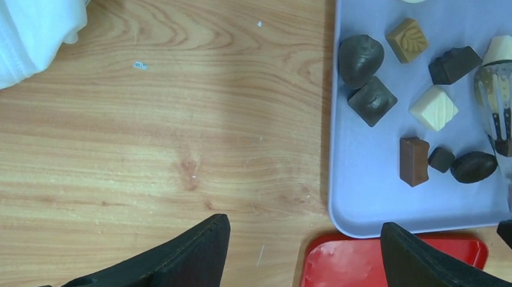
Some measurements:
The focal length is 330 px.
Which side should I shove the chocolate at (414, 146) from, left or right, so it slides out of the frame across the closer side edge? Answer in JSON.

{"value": "left"}

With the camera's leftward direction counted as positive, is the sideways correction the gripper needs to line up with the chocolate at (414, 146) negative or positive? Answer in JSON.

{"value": "negative"}

